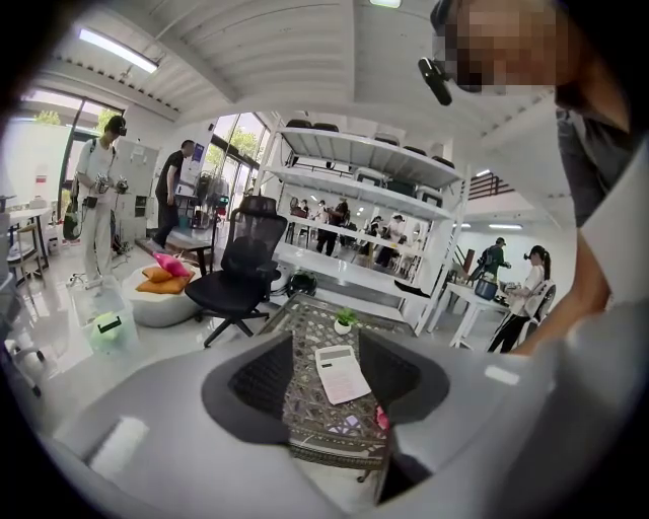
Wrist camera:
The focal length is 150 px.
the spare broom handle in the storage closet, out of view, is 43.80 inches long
Quick one: the black office chair at (x=238, y=279) or point (x=221, y=167), which is farther out from the camera?
point (x=221, y=167)
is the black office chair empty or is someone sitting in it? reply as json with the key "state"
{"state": "empty"}
Estimate the distance that separates point (x=197, y=195) and the black office chair at (x=238, y=279). Report lengths in meters.
about 3.87 meters
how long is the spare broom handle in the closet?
the spare broom handle is 43.80 inches long.
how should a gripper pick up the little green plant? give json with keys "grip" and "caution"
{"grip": "hold it gently by the pot", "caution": "keep it upright and don't squeeze the leaves"}
What distance separates point (x=348, y=297) from the camera? Report lengths in meters.
about 1.98 meters
How far into the scene is the white calculator at (x=342, y=374), counting from the camera? Report lengths in meters.
about 0.34 meters
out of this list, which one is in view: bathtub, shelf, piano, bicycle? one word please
shelf
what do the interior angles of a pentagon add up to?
540 degrees
